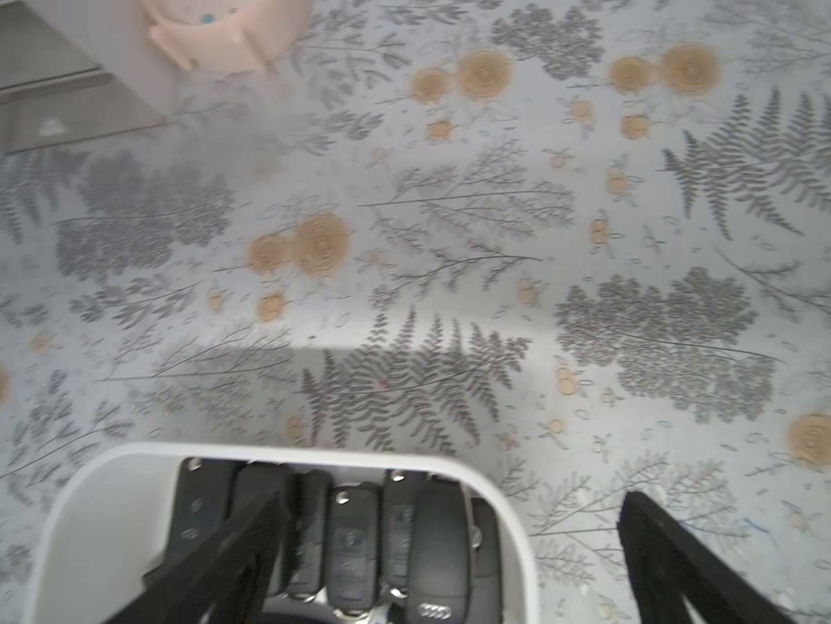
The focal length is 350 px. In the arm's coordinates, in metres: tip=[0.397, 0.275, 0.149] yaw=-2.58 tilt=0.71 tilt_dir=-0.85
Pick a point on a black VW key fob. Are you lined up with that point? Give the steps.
Black VW key fob: pixel (305, 586)
Spot straight below the gripper: (471, 467)
Gap right in the picture: about -0.102 m
Gap up in the picture: about -0.072 m
Picture right, in the arm's axes = (cos(yaw), sin(yaw)) = (cos(-2.58), sin(-2.58)) = (-0.846, -0.533)
Picture up, in the arm's axes = (-sin(yaw), cos(yaw)) = (0.533, -0.846)
Move = gap right * picture right + gap up * picture up = -0.102 * (-0.846, -0.533) + (-0.072) * (0.533, -0.846) = (0.048, 0.115) m
Target = tip + move = (0.397, 0.275) + (0.048, 0.115) = (0.445, 0.390) m
Distance to move = sqrt(0.048^2 + 0.115^2) = 0.125 m
Lined up (within 0.02 m)? 0.125 >= 0.02, so no
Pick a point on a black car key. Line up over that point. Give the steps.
Black car key: pixel (349, 557)
Spot straight below the gripper: (471, 467)
Gap right in the picture: about -0.074 m
Gap up in the picture: about -0.055 m
Picture right, in the arm's axes = (cos(yaw), sin(yaw)) = (cos(-2.58), sin(-2.58)) = (-0.846, -0.533)
Picture up, in the arm's axes = (-sin(yaw), cos(yaw)) = (0.533, -0.846)
Move = gap right * picture right + gap up * picture up = -0.074 * (-0.846, -0.533) + (-0.055) * (0.533, -0.846) = (0.033, 0.086) m
Target = tip + move = (0.397, 0.275) + (0.033, 0.086) = (0.430, 0.361) m
Distance to move = sqrt(0.033^2 + 0.086^2) = 0.092 m
Lined up already (within 0.02 m)? 0.092 >= 0.02, so no
